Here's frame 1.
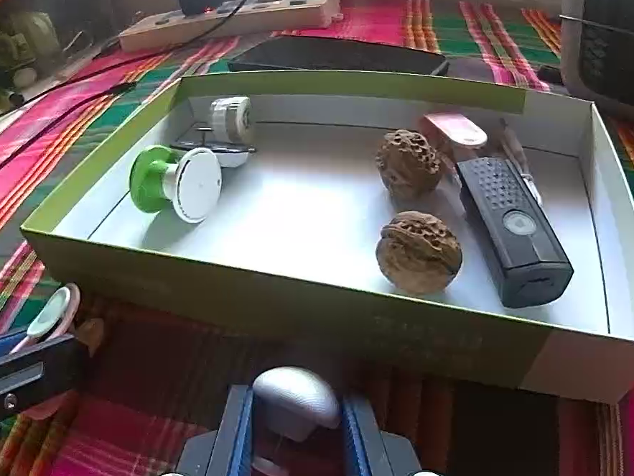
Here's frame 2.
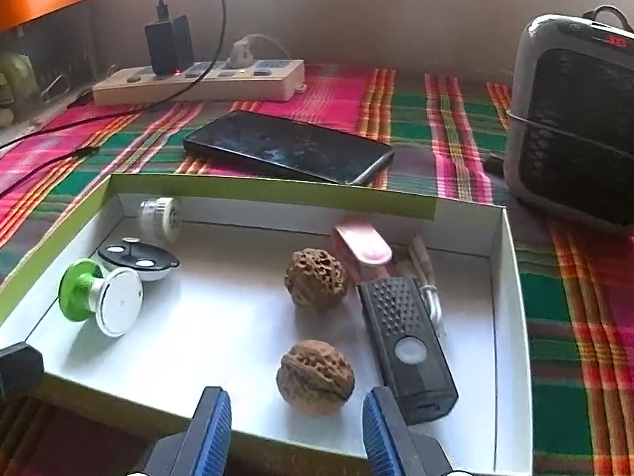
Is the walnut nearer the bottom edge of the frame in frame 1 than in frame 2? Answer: no
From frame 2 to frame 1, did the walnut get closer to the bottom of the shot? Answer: no
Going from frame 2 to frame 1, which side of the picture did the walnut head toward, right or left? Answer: right
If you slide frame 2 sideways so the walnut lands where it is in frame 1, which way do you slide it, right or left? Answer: right
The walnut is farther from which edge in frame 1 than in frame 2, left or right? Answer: left
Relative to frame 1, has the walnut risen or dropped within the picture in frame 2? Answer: dropped
